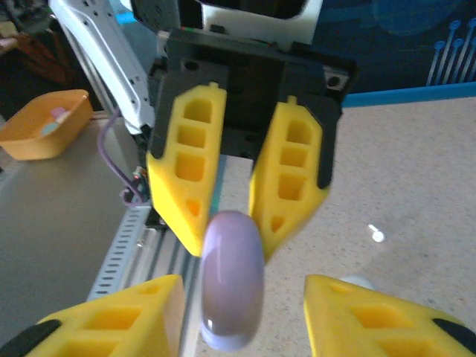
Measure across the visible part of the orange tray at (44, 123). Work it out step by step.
Actual span ≈ 25.2 cm
Edges: (11, 156), (86, 92)
Span in the image = sqrt((86 - 11)^2 + (156 - 92)^2) = 99 px
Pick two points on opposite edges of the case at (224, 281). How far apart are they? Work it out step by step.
Actual span ≈ 1.9 cm
Edges: (201, 281), (264, 281)
Span in the image = 264 - 201 = 63 px
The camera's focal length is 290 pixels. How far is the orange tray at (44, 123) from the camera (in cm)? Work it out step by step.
Depth = focal length * actual span / span in the image = 290 * 25.2 / 99 = 73.8 cm
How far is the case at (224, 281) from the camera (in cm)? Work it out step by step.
Depth = focal length * actual span / span in the image = 290 * 1.9 / 63 = 8.7 cm
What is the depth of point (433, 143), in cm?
54.5
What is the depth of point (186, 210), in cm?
10.1
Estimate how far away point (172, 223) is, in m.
0.106
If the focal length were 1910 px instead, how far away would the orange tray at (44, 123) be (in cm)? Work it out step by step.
Depth = focal length * actual span / span in the image = 1910 * 25.2 / 99 = 486.2 cm
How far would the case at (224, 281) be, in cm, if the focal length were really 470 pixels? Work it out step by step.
Depth = focal length * actual span / span in the image = 470 * 1.9 / 63 = 14.2 cm
